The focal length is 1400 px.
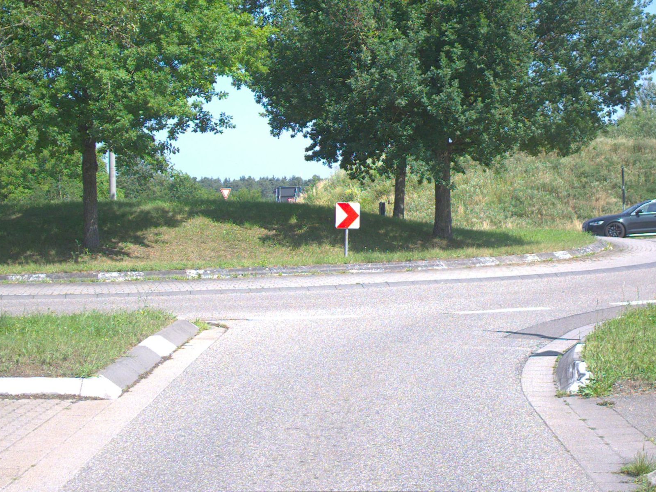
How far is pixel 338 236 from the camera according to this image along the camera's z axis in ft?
100

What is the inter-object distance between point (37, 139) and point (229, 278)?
14.0 feet

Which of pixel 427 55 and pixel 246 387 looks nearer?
pixel 246 387

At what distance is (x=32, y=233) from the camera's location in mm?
29155

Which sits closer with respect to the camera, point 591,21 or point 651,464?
point 651,464

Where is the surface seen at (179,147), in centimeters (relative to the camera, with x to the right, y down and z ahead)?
(-295, -194, 2785)

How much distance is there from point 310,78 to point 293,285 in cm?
877

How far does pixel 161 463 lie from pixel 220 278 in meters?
16.0

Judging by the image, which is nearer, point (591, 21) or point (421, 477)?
point (421, 477)

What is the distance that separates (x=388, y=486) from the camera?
8033 millimetres

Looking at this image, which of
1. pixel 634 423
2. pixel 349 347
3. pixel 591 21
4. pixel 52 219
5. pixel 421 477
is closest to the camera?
pixel 421 477

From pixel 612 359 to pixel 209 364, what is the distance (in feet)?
12.9

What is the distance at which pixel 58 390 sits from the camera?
11.4m

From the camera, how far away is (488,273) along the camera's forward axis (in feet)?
85.6

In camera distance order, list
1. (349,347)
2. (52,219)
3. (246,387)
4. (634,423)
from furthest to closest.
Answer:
(52,219) > (349,347) > (246,387) > (634,423)

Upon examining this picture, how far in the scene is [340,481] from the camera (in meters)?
8.09

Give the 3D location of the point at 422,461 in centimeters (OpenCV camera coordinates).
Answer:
(59, 134, 876)

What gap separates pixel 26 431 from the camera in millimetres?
9715

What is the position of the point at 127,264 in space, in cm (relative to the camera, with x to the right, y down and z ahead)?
(-359, 33, 2520)

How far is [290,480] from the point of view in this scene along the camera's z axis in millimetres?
8202

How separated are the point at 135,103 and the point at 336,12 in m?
7.83

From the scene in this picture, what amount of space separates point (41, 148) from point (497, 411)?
612 inches

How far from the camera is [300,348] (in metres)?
15.2
